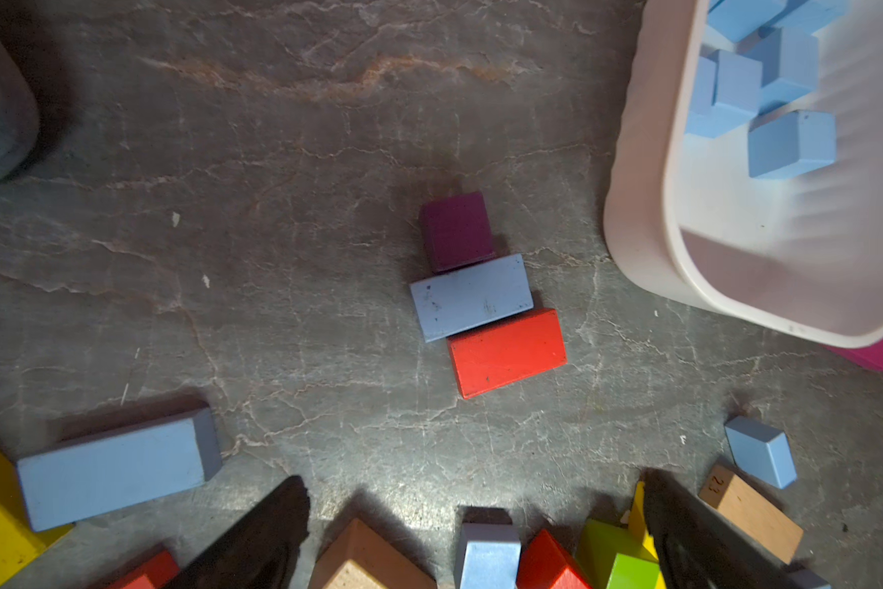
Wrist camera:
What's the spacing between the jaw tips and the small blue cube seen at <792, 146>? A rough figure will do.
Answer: ~10 inches
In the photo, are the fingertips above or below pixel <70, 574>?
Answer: above
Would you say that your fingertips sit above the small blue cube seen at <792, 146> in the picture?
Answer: no
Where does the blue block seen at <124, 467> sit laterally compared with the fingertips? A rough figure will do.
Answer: left by 6 inches
